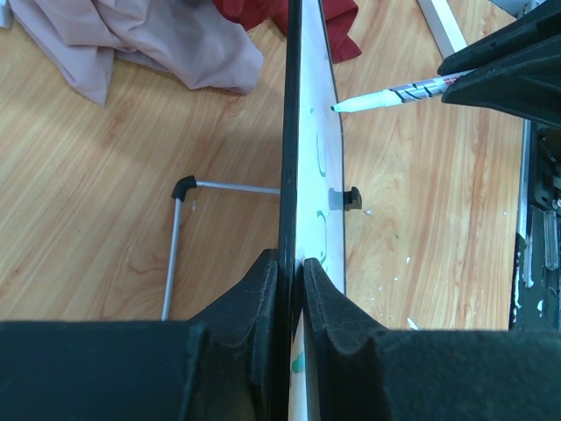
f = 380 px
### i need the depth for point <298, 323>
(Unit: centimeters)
13 centimeters

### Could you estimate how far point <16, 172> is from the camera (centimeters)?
29 centimeters

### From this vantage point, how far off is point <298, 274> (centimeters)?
13 centimeters

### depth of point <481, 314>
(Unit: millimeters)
391 millimeters

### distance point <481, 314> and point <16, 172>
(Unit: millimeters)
448 millimeters

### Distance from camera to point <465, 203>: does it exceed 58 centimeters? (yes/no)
no

